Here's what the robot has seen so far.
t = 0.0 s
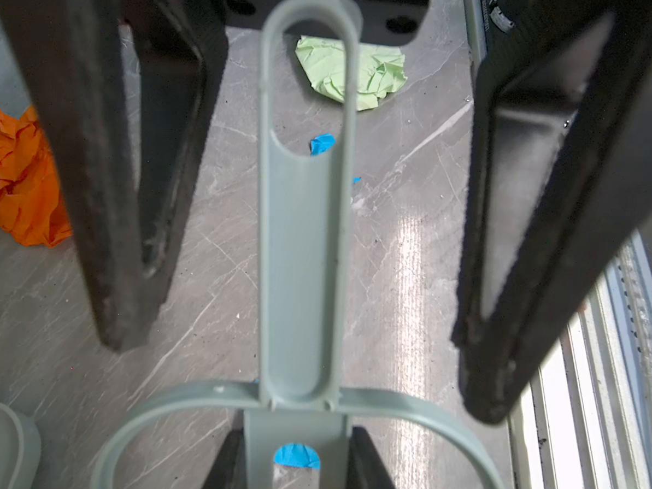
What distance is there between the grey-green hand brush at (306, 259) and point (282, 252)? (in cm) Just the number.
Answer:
0.5
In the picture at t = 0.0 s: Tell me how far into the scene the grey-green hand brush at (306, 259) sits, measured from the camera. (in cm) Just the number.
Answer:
7.9
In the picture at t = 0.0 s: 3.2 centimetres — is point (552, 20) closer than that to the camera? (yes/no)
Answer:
no
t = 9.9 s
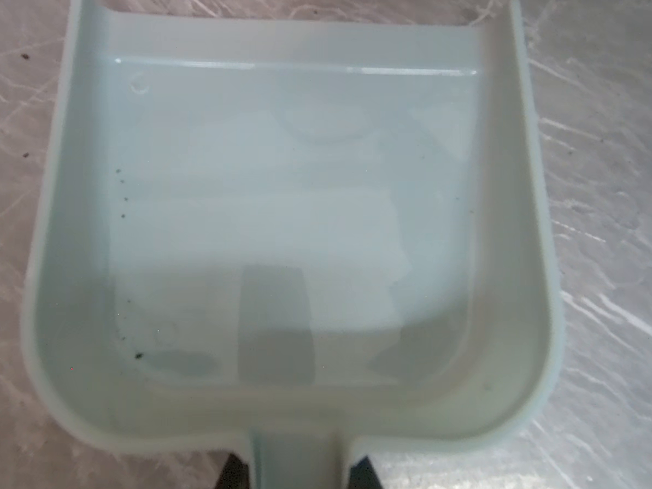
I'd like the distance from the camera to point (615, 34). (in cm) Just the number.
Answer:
13.8
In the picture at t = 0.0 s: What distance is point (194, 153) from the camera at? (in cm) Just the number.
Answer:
8.6
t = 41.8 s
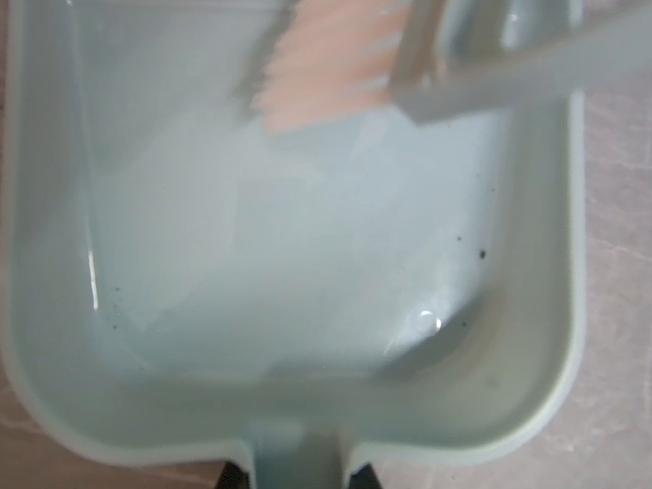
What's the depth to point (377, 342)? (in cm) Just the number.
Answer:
9.7
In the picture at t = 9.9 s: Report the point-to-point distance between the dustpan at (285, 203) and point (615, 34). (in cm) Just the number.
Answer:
13.2
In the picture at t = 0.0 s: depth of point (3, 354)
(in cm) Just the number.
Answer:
23.3
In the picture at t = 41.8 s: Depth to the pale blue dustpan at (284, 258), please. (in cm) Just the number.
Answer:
9.3
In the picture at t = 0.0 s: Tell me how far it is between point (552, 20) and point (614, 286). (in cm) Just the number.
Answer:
34.0
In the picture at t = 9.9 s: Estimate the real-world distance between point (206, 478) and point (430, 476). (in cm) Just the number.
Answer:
6.9
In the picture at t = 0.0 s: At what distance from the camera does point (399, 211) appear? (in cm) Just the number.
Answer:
32.0
